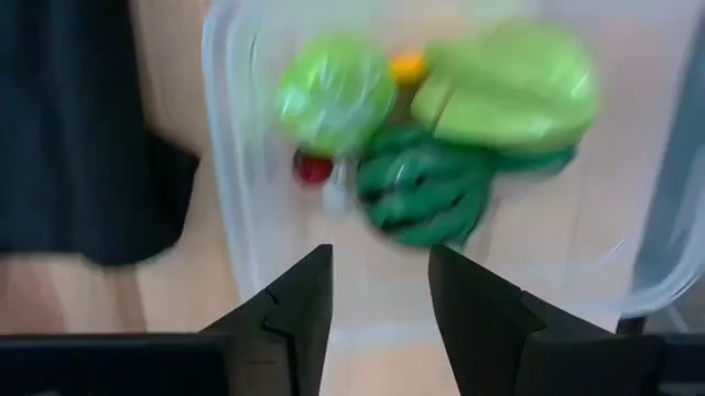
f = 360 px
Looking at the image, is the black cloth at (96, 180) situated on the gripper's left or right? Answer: left
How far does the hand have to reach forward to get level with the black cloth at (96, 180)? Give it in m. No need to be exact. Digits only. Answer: 0.06
